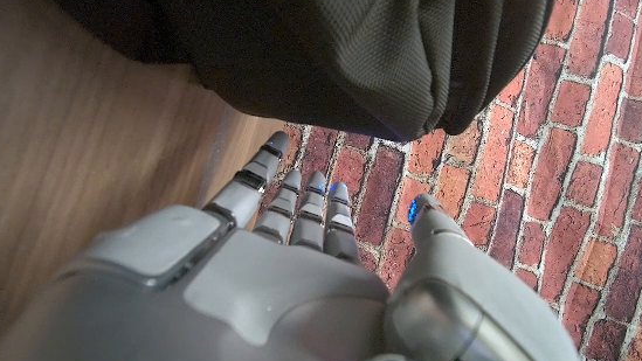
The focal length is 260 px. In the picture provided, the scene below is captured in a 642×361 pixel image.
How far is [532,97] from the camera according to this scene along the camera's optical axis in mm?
533

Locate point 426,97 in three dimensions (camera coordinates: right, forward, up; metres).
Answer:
(0.045, 0.110, 0.033)

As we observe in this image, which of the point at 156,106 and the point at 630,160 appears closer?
the point at 156,106

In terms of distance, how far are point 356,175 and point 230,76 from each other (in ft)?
1.35

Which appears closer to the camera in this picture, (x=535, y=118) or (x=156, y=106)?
(x=156, y=106)

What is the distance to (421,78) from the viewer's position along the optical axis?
4.04 inches

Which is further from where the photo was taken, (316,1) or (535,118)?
(535,118)

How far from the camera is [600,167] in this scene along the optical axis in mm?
516

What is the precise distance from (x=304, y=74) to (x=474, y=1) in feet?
0.26

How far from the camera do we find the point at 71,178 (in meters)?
0.11

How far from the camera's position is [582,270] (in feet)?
1.72

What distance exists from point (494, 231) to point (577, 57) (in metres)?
0.38

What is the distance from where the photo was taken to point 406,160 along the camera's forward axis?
51.9cm

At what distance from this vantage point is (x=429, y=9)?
0.321ft

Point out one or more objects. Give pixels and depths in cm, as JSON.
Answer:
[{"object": "bag", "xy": [339, 36], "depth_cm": 7.9}]

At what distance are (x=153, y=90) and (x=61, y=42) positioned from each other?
0.163 ft

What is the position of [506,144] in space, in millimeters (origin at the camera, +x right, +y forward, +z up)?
(386, 522, 69)

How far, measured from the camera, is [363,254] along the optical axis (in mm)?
518
